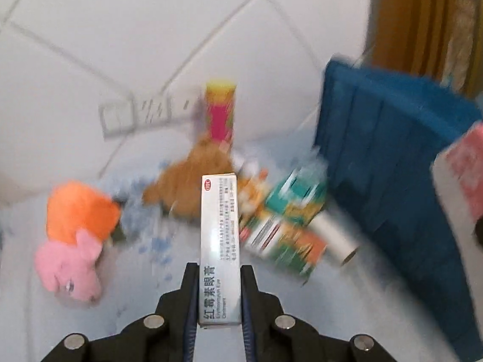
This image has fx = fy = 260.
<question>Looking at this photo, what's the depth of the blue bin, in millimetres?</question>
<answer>298</answer>
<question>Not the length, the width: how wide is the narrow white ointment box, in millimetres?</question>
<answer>18</answer>
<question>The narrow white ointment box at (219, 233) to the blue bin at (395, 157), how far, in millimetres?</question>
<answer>312</answer>
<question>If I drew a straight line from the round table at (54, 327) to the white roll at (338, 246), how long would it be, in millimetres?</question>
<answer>474</answer>
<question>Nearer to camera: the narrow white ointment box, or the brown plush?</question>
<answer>narrow white ointment box</answer>
